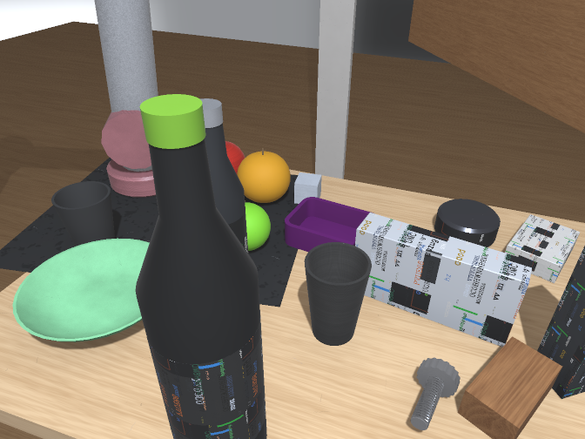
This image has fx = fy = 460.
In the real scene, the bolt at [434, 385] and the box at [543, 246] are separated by 28cm, point to point.
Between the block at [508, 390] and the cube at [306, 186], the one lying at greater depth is the cube.
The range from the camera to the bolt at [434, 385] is 41cm.
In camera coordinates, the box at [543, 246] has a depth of 58cm.
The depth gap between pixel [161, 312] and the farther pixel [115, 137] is 41cm.
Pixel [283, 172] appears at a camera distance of 68cm.
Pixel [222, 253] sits 27cm from the camera.
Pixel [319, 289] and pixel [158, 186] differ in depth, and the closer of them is pixel [158, 186].
